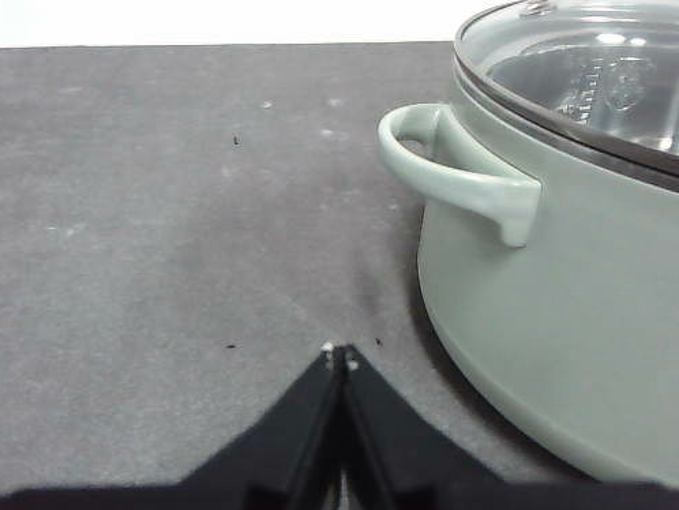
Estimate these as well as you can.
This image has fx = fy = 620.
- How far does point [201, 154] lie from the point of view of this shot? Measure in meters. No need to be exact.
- 0.48 m
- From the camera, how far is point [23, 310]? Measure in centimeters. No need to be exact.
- 32 cm
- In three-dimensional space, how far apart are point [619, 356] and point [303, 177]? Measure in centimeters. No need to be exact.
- 29 cm
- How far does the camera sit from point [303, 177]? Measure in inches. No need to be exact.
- 18 in
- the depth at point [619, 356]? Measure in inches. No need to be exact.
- 8 in
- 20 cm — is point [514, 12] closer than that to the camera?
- no
